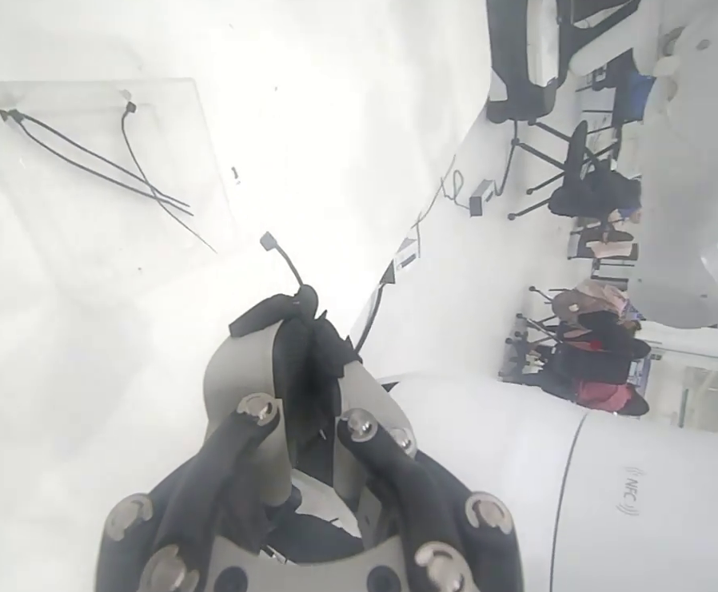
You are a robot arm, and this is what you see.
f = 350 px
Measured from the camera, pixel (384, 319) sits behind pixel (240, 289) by 1563 millimeters.
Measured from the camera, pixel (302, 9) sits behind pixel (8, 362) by 145 millimeters.
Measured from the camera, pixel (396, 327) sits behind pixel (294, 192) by 1637 millimeters.
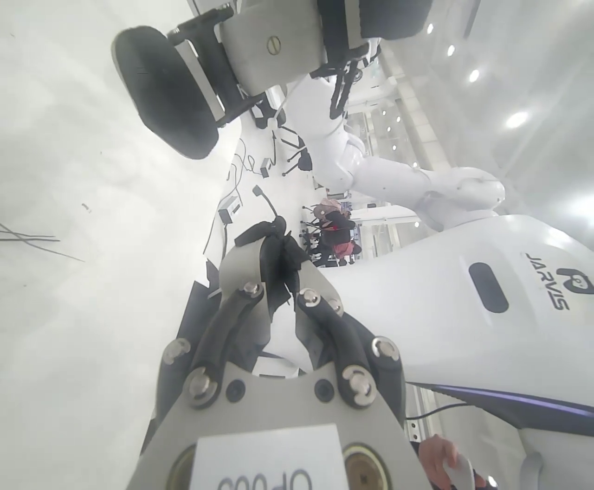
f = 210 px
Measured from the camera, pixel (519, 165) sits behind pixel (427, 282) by 3386 millimeters.
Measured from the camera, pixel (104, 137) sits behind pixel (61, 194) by 46 millimeters.
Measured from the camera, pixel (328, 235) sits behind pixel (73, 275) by 3847 millimeters.
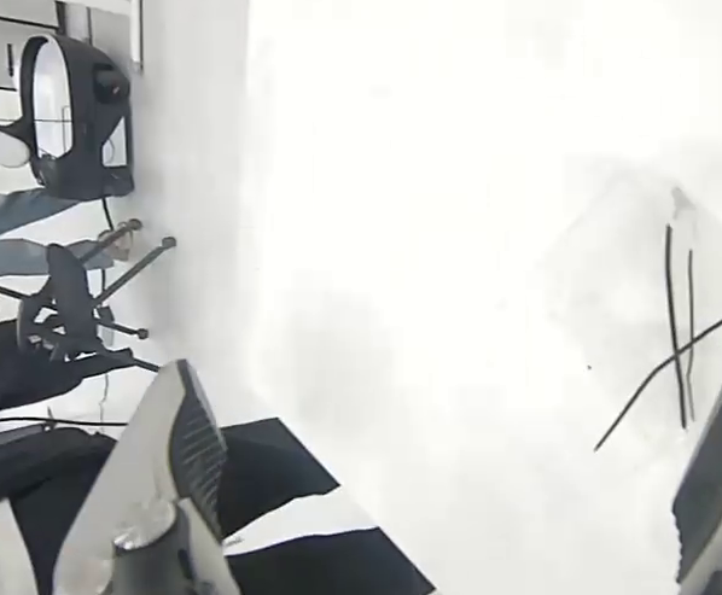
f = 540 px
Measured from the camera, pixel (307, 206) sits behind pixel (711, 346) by 227 millimeters.
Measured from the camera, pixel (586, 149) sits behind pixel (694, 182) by 37 millimeters.
